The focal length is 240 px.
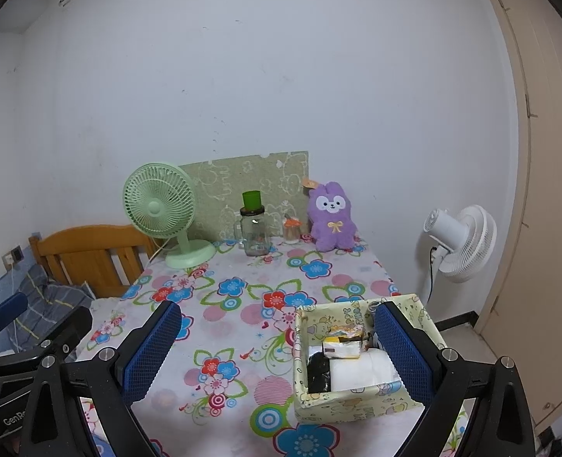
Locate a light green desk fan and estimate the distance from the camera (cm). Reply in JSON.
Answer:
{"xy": [163, 214], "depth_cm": 56.7}

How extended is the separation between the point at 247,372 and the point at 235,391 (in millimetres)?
42

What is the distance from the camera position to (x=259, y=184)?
2.552 feet

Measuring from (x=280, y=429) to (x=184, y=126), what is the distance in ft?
2.70

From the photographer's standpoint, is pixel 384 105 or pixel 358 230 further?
pixel 358 230

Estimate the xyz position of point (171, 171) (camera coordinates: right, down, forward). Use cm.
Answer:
(-27.3, -14.4, 54.2)

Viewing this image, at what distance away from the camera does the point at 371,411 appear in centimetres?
21.5

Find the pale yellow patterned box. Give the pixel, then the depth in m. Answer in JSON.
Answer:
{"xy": [341, 406], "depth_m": 0.204}

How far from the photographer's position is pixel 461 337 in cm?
102.1

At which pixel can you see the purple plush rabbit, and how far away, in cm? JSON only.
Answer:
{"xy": [332, 216], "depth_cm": 69.1}

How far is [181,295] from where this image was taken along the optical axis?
549 millimetres

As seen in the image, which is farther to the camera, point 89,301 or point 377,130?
point 89,301

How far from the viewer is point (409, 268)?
905 mm

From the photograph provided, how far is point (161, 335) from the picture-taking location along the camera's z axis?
0.09 metres

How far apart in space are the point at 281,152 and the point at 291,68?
11.29 inches

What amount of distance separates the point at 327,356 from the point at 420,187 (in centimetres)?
76.0

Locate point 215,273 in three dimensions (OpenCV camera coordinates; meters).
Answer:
(-0.181, 0.123, 0.636)

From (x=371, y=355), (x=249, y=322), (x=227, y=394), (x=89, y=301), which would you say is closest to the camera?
(x=371, y=355)

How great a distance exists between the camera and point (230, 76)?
63.8 cm

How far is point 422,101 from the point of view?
0.66 metres
